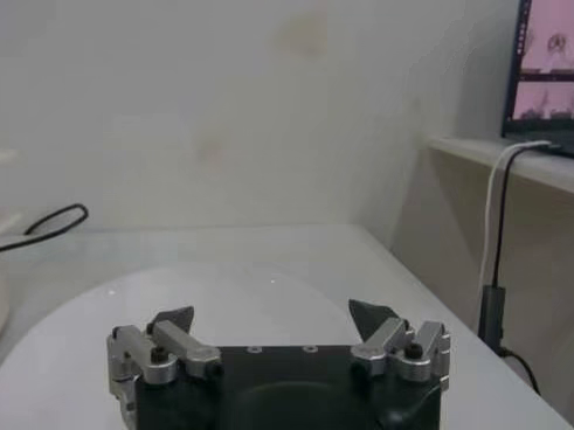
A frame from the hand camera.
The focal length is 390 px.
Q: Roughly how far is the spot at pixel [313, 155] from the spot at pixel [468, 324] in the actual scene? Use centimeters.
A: 48.8 cm.
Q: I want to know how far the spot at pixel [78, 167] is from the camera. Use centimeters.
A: 61.4 cm.
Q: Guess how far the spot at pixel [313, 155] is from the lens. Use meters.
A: 0.685 m.
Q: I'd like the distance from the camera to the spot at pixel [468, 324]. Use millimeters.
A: 826 mm.
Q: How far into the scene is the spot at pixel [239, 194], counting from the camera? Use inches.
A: 26.8 in.
